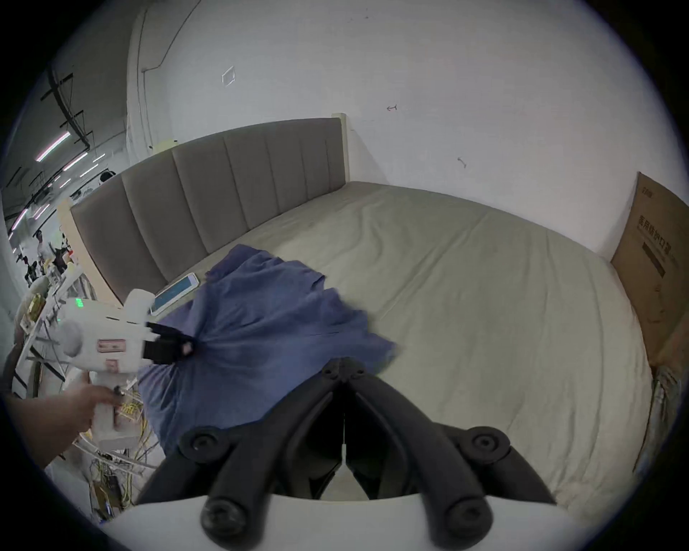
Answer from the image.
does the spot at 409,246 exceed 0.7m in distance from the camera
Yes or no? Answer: no
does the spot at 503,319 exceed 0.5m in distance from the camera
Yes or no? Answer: no
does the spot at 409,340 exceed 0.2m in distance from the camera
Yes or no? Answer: yes
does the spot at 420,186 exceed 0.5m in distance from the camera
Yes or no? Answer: yes
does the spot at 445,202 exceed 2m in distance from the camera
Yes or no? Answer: no
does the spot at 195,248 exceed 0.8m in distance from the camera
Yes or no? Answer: no
